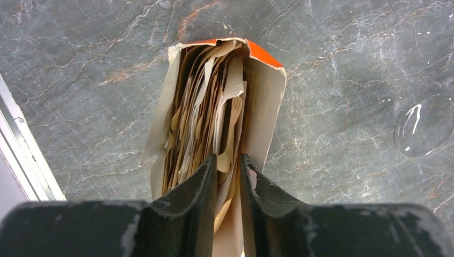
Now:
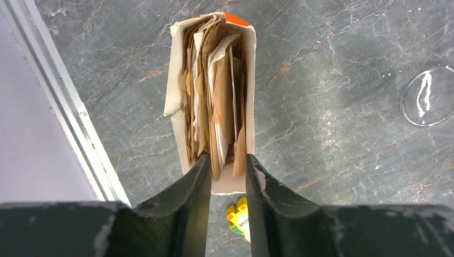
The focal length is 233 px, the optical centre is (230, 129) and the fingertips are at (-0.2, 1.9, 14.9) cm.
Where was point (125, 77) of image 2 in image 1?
[80, 78]
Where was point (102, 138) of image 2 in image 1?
[46, 152]
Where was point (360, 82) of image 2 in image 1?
[359, 105]
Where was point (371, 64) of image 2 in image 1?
[373, 87]
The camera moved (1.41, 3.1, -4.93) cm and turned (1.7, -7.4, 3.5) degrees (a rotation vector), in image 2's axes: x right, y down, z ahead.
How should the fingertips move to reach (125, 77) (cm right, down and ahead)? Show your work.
Same point in image 1: (80, 78)
Lens distortion: small
Without the rotation = (80, 78) rotated by (-1.7, 7.4, -3.5) degrees = (118, 96)
Parallax in y = 96 - 77 = 19 px
Pixels from centre = 96 - 129 = -33 px
Depth = (focal length * move down - pixels from centre * move ahead) / parallax = (233 * 3.1 - (-33) * (-4.93)) / 19 = (722.3 - 162.69) / 19 = 559.61 / 19 = 29.5 cm
Right of the camera ~ -13.4 cm
Down from the camera ~ -6.6 cm
From the fingertips = (right, down, depth) - fingertips = (-13.4, -6.6, 29.5) - (-0.2, 1.9, 14.9) = (-13.2, -8.5, 14.6) cm
Between the fingers? no
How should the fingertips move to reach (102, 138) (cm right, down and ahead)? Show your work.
Same point in image 1: (46, 152)
Lens distortion: small
Without the rotation = (46, 152) rotated by (-1.7, 7.4, -3.5) degrees = (92, 166)
Parallax in y = 166 - 138 = 28 px
Pixels from centre = 166 - 129 = 37 px
Depth = (focal length * move down - pixels from centre * move ahead) / parallax = (233 * 3.1 - 37 * (-4.93)) / 28 = (722.3 - (-182.41)) / 28 = 904.71 / 28 = 32.3 cm
Right of the camera ~ -18.0 cm
Down from the camera ~ 1.4 cm
From the fingertips = (right, down, depth) - fingertips = (-18.0, 1.4, 32.3) - (-0.2, 1.9, 14.9) = (-17.8, -0.5, 17.4) cm
Between the fingers? no
